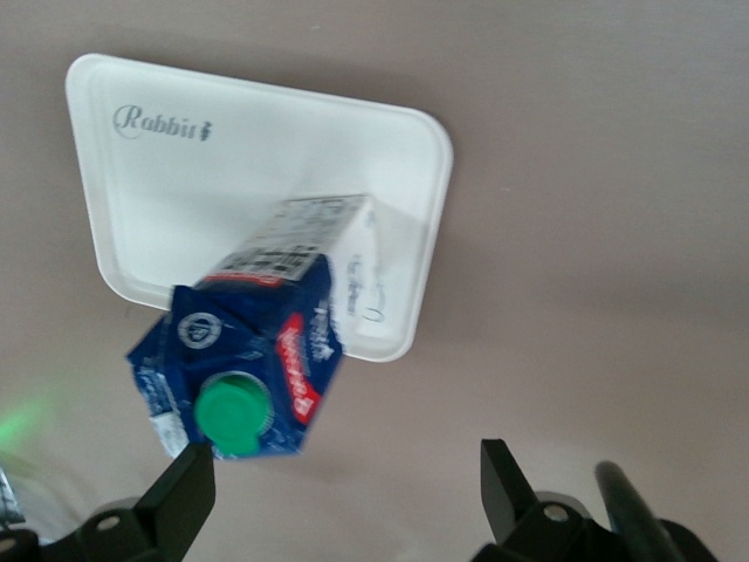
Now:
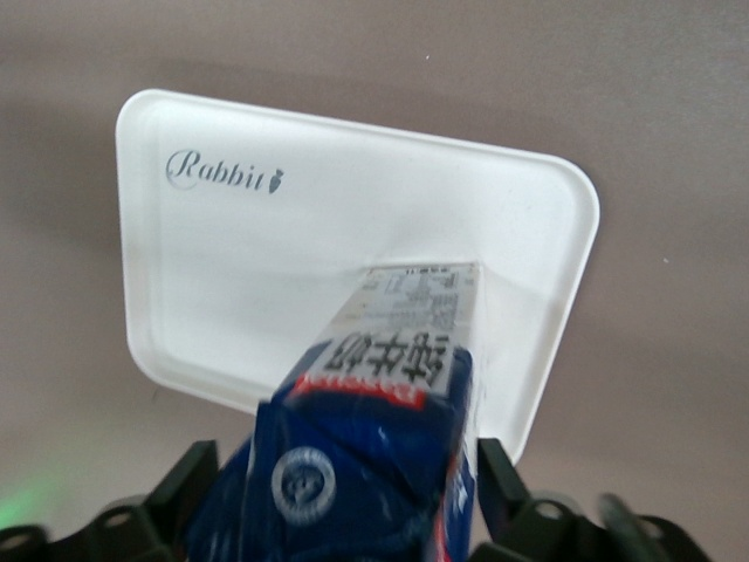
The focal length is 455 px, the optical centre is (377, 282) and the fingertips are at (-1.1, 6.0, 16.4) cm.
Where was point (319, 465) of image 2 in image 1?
[210, 319]
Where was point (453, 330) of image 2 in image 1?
[324, 242]
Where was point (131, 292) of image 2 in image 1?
[96, 227]
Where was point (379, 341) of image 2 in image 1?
[268, 251]
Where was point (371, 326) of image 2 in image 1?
[271, 242]
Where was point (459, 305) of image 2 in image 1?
[337, 225]
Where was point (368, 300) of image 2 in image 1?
[275, 225]
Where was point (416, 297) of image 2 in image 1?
[310, 222]
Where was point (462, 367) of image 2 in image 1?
[319, 264]
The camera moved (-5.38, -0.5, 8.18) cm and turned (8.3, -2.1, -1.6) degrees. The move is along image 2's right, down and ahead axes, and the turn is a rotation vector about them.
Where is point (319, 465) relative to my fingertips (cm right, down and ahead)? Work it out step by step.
In image 1: (210, 319)
Lens distortion: small
Without the rotation = (210, 319) rotated by (-8.3, 2.1, 1.6) degrees = (223, 381)
Parallax in x = 223 - 319 = -96 px
Pixels from centre = 223 - 377 = -154 px
Depth = (focal length * move right - pixels from centre * move ahead) / parallax = (455 * (-5.38) - (-154) * 8.18) / (-96) = (-2447.9 - (-1259.72)) / (-96) = -1188.18 / (-96) = 12.4 cm
Right of the camera = (x - centre x) * depth / focal length = (319 - 377) * 12.4 / 455 = -1.6 cm
Down from the camera = (y - centre y) * depth / focal length = (465 - 282) * 12.4 / 455 = 5.0 cm
From the fingertips = (right, down, depth) - fingertips = (-1.6, 5.0, 12.4) - (-1.1, 6.0, 16.4) = (-0.5, -1.0, -4.0) cm
Between the fingers? maybe
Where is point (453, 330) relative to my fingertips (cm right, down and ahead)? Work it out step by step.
In image 1: (324, 242)
Lens distortion: small
Without the rotation = (324, 242) rotated by (-8.3, 2.1, 1.6) degrees = (341, 307)
Parallax in x = 341 - 453 = -112 px
Pixels from centre = 341 - 377 = -36 px
Depth = (focal length * move right - pixels from centre * move ahead) / parallax = (455 * (-5.38) - (-36) * 8.18) / (-112) = (-2447.9 - (-294.48)) / (-112) = -2153.42 / (-112) = 19.2 cm
Right of the camera = (x - centre x) * depth / focal length = (453 - 377) * 19.2 / 455 = 3.2 cm
Down from the camera = (y - centre y) * depth / focal length = (330 - 282) * 19.2 / 455 = 2.0 cm
From the fingertips = (right, down, depth) - fingertips = (3.2, 2.0, 19.2) - (-1.1, 6.0, 16.4) = (4.3, -4.0, 2.8) cm
Between the fingers? no
